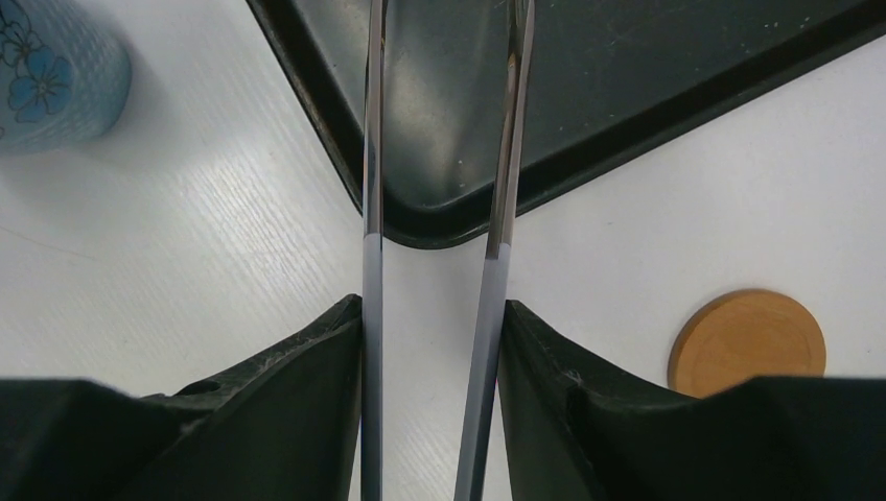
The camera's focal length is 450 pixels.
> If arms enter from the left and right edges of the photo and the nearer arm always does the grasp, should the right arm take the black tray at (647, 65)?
yes
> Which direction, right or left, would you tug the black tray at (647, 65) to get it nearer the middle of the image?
left
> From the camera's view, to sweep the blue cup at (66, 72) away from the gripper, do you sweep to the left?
yes
